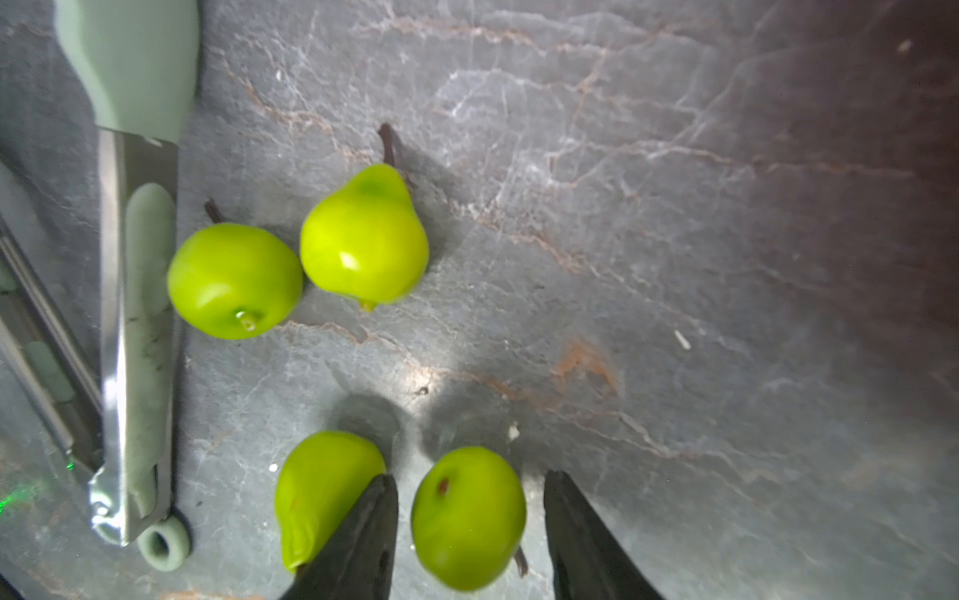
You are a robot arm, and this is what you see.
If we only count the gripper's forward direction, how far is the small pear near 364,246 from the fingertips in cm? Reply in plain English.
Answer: Approx. 1.1 centimeters.
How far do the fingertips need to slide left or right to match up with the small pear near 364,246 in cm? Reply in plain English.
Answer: 2.5 centimeters to the left, approximately.
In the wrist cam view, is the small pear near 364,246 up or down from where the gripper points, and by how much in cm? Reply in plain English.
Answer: Should be 6.4 centimeters up.
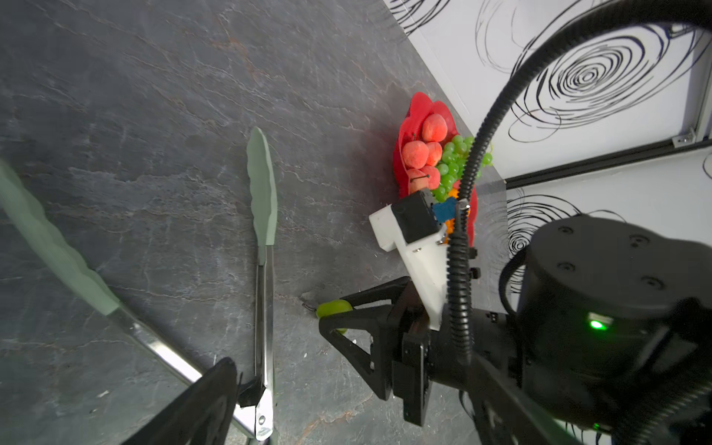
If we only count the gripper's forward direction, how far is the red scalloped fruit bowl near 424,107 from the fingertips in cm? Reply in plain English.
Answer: Approx. 37.4 centimeters.
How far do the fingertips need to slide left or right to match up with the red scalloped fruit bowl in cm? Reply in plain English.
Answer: 11.4 centimeters to the right, approximately.
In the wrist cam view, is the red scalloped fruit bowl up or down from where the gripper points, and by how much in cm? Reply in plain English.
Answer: Should be 6.5 centimeters up.
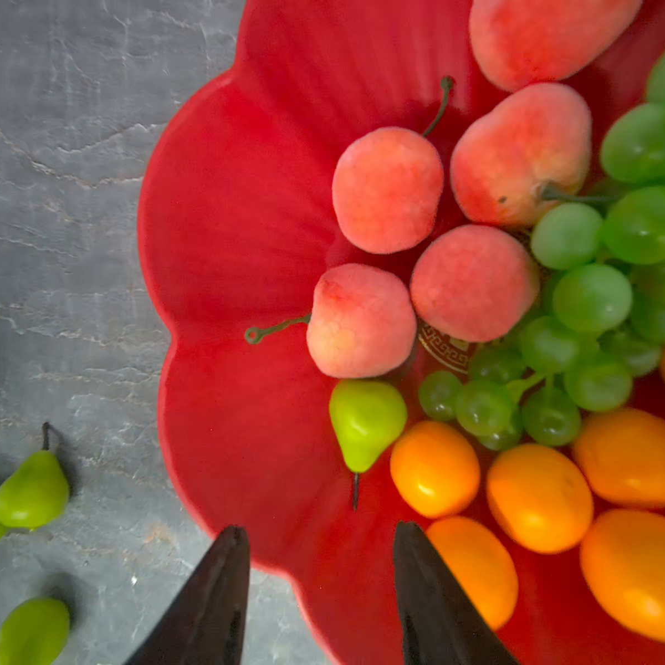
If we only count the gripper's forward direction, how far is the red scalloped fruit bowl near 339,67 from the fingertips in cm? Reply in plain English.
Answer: Approx. 10.1 centimeters.
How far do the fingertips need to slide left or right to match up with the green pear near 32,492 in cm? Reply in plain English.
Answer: 14.3 centimeters to the left, approximately.
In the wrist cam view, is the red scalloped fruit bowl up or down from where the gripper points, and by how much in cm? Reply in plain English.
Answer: Should be 10.8 centimeters up.
